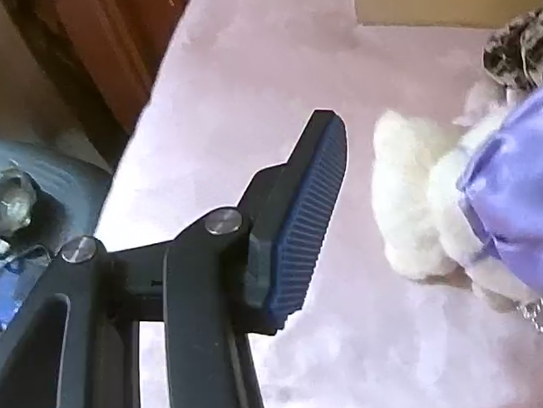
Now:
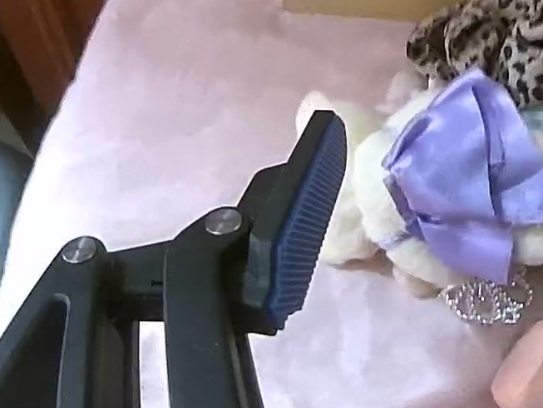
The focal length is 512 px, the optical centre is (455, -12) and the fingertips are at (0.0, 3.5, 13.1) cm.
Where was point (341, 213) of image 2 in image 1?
[417, 230]
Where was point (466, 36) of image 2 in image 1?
[542, 45]
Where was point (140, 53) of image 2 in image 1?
[215, 73]
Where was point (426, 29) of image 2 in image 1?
[503, 38]
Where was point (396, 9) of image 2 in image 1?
[472, 16]
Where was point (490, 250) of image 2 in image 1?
out of view
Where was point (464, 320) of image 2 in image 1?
[542, 333]
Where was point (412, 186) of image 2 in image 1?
[486, 207]
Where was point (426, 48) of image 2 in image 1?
[504, 58]
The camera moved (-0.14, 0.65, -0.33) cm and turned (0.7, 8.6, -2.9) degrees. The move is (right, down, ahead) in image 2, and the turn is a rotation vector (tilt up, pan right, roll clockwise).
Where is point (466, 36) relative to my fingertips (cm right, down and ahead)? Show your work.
Match in image 1: (542, 45)
Lens distortion: small
With the camera's turn undone = (542, 45) rotated by (-0.7, -8.6, 2.9) degrees = (461, 53)
Disparity in y = 53 - 36 = 17 px
Pixels from centre = 53 - (-12) = 65 px
Depth = (focal length * move down - pixels from centre * move ahead) / disparity = (512 * 0.65 - 65 * (-0.33)) / 17 = (332.8 - (-21.45)) / 17 = 354.25 / 17 = 20.8 cm
Right of the camera = (x - centre x) * depth / focal length = (466 - 455) * 20.8 / 512 = 0.4 cm
Down from the camera = (y - centre y) * depth / focal length = (36 - (-12)) * 20.8 / 512 = 2.0 cm
Offset = (right, down, depth) - fingertips = (0.4, 2.0, 20.8) - (0.0, 3.5, 13.1) = (0.4, -1.5, 7.7) cm
Between the fingers? no
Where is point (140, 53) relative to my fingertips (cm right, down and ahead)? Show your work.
Match in image 1: (215, 73)
Lens distortion: too large to triangulate
Depth: about 21.8 cm
Right of the camera: about -15.6 cm
Down from the camera: about 3.2 cm
Offset = (right, down, depth) - fingertips = (-15.6, 3.2, 21.8) - (0.0, 3.5, 13.1) = (-15.6, -0.3, 8.7) cm
Between the fingers? no
